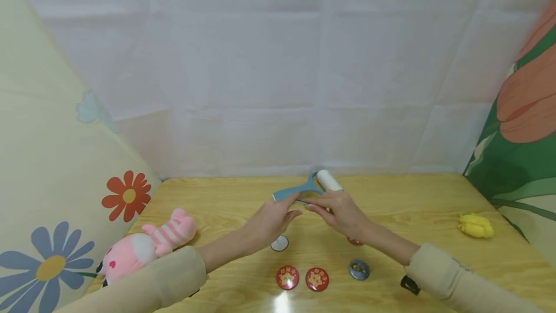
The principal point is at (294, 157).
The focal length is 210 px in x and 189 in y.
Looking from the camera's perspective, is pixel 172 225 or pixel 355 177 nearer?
pixel 172 225

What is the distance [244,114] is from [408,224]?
546 mm

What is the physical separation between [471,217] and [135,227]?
87.4cm

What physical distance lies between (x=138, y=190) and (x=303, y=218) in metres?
0.47

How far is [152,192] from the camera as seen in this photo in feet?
2.13

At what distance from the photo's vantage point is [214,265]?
0.31 meters

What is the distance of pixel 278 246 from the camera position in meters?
0.51

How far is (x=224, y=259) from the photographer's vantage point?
0.32m

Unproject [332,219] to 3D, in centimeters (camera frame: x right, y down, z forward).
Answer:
(7.3, 13.1, 40.4)

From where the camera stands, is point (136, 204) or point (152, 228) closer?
point (152, 228)

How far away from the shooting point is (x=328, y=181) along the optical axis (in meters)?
0.64

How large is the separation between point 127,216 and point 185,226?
18.7 cm

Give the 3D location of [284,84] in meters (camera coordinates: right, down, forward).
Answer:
(-0.026, -0.204, 0.538)

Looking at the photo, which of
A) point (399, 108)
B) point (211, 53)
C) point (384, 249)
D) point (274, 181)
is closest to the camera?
point (384, 249)

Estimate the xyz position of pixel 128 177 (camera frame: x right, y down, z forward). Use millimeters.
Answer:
(-434, 60, 555)

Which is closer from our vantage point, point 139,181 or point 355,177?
point 139,181

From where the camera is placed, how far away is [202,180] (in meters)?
0.68

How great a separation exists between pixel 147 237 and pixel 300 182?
1.352ft

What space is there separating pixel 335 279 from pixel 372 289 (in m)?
0.08

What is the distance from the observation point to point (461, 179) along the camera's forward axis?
68.8 centimetres

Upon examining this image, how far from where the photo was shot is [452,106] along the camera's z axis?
0.58m

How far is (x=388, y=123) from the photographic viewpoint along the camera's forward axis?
1.953 ft

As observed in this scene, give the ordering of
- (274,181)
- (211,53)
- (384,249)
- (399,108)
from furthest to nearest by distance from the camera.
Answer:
(274,181) → (399,108) → (211,53) → (384,249)
